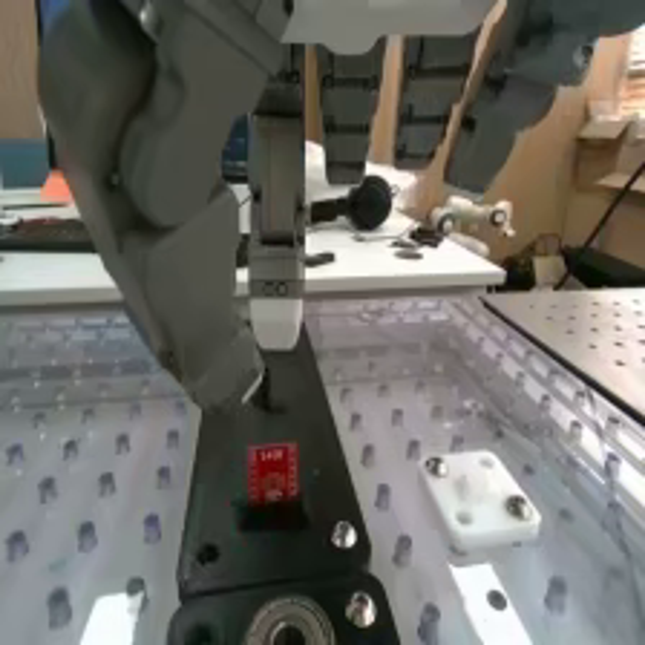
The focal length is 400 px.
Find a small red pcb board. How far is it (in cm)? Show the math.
Position in the image: (274, 467)
Endpoints: (249, 473), (298, 473)
Size in pixels = 298 - 249 = 49 px
Real size ≈ 1.9 cm
Depth = focal length * real size / size in pixels = 400 * 1.9 / 49 = 15.5 cm
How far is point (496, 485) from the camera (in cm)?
17.3
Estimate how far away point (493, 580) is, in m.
0.14
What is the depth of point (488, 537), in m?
0.15
